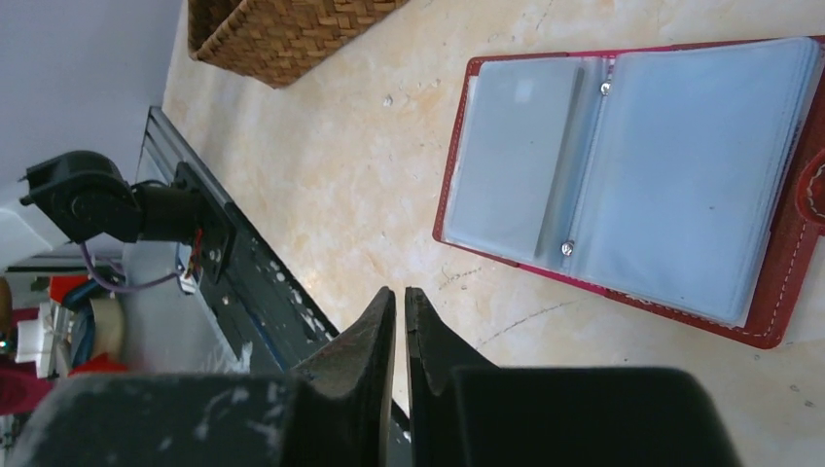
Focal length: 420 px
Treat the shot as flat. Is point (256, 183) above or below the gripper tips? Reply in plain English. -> Point (256, 183) appears above the gripper tips in the shot.
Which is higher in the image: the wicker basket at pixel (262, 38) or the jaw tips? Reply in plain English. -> In the image, the wicker basket at pixel (262, 38) appears higher than the jaw tips.
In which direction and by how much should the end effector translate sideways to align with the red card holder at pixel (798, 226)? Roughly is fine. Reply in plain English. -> 5 inches right to line up with the red card holder.
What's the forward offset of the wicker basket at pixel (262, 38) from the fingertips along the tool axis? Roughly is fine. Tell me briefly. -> Around 9 inches forward.
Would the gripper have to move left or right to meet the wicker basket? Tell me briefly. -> Hmm, left.
